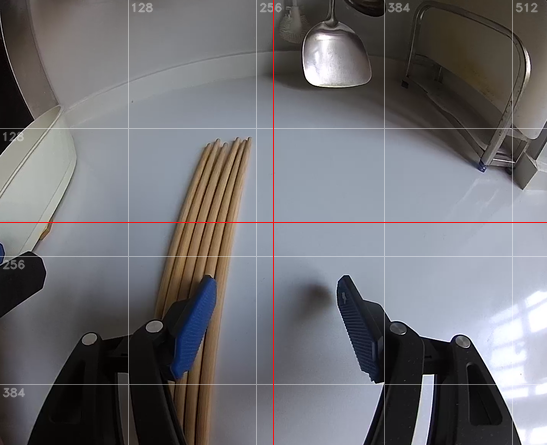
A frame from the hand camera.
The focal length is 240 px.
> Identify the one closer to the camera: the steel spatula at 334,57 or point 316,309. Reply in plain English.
The steel spatula at 334,57 and point 316,309 differ in depth, and the closer of them is point 316,309.
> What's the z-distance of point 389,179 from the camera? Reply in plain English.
The camera sees point 389,179 at a depth of 6.9 inches.
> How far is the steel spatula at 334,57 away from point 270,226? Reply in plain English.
distance from the steel spatula at 334,57 to point 270,226 is roughly 9.3 inches
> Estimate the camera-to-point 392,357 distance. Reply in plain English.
In camera coordinates, point 392,357 has a depth of 2.5 inches.
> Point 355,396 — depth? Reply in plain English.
From the lens, point 355,396 is about 3.5 inches away.
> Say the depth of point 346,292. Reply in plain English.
Point 346,292 appears at a camera distance of 4.0 inches.
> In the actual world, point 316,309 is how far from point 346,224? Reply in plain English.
distance from point 316,309 to point 346,224 is roughly 2.4 inches
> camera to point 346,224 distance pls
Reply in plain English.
From where the picture was taken, point 346,224 is about 5.9 inches away.
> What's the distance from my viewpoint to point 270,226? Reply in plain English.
The camera sees point 270,226 at a depth of 6.0 inches.
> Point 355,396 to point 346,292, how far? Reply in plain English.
Measured point to point, point 355,396 and point 346,292 are 2.2 inches apart.
